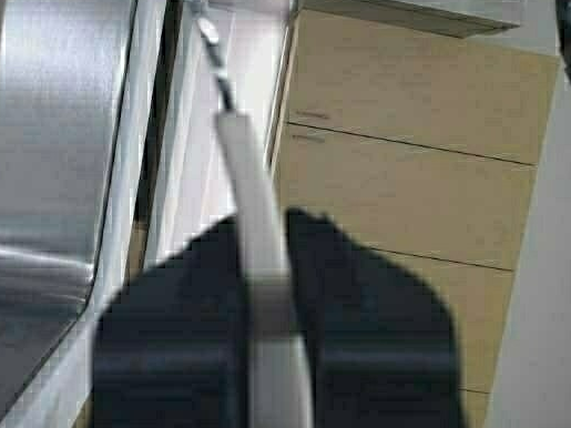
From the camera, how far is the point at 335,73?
89.14 inches

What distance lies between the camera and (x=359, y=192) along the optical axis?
2.323 metres

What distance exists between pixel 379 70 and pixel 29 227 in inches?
67.86

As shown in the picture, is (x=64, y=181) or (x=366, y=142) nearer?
(x=64, y=181)

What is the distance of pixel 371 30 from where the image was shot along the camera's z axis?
7.392 ft

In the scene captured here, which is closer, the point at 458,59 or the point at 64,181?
the point at 64,181

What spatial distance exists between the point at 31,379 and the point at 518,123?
208.8 centimetres

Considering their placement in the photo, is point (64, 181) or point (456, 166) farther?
point (456, 166)

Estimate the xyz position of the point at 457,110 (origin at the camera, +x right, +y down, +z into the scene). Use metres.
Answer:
(0.542, -0.327, 2.323)

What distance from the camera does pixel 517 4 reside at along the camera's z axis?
1.918m

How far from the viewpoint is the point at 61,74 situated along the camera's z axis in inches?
26.85

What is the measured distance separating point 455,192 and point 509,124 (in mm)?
276

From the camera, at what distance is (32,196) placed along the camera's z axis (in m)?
0.699

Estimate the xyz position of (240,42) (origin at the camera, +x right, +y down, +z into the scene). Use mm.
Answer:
(-149, -562, 2423)

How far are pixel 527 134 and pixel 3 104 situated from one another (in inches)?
78.28

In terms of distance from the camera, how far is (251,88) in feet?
8.020

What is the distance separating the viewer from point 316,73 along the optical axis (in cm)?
226.0
